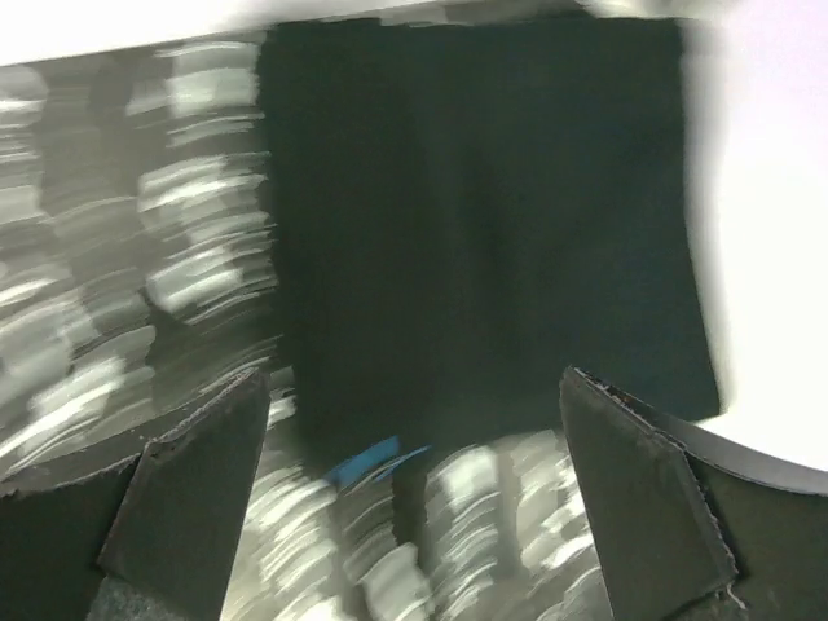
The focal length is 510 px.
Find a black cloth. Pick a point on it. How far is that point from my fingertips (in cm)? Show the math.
Where the fingertips would meet: at (413, 382), depth ≈ 14.9 cm
Black cloth: at (479, 206), depth ≈ 30.4 cm
Forward = object depth − fingertip depth = 30.4 − 14.9 = 15.5 cm
Right of the fingertips ≈ 3.8 cm
Down from the fingertips ≈ -8.5 cm
Total distance = √(forward² + right² + down²) = √(15.5² + 3.8² + (-8.5)²) = 18.1 cm
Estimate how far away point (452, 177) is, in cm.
30.3
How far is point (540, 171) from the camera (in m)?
0.310
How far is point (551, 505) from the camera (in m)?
0.303
